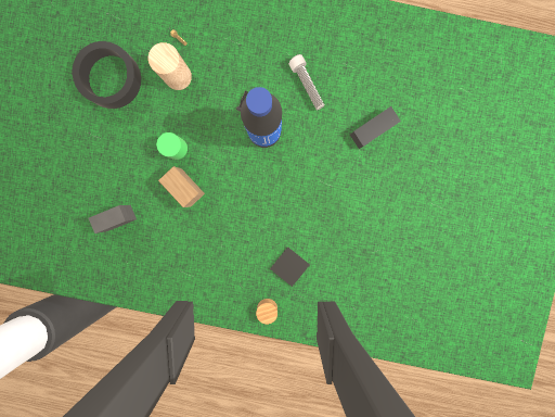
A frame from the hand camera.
Q: Depth-wise, which is further back, the bolt @ (x=306, y=79) or the bottle @ (x=261, y=118)?
A: bolt
Q: Please estimate how far the bolt @ (x=306, y=79) lies from the cylinder @ (x=267, y=311). Report lengths in mm.
A: 382
Q: Compute the depth of the block @ (x=181, y=187) in camera coordinates. Report lengths in mm.
A: 437
